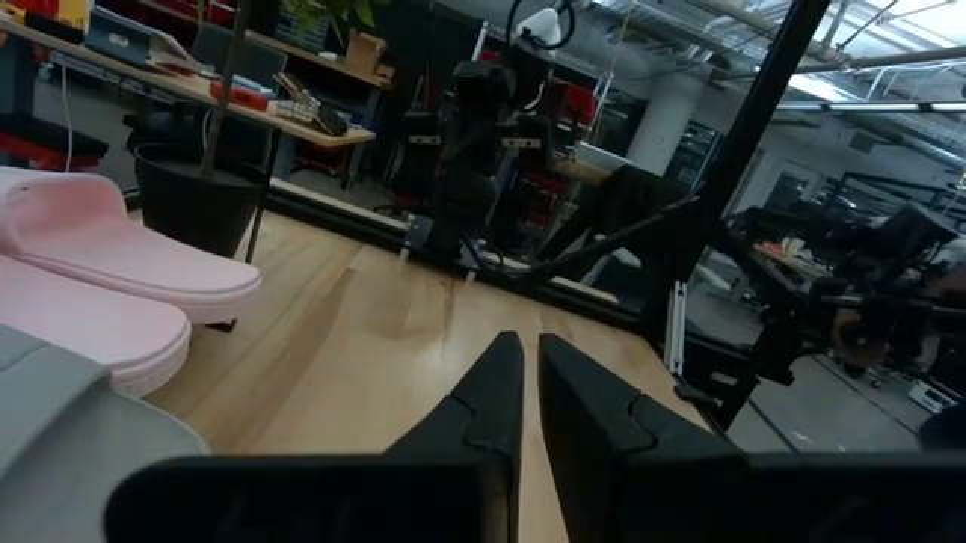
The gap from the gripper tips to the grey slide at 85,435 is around 21 cm.
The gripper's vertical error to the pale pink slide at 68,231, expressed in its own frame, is 3 cm down.
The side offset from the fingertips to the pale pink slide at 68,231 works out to 30 cm left.
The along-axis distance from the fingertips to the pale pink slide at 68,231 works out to 23 cm.
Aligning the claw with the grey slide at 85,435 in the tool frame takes 18 cm left and 8 cm down.
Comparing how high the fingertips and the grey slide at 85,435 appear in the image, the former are higher.
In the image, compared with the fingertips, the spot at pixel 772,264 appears higher.
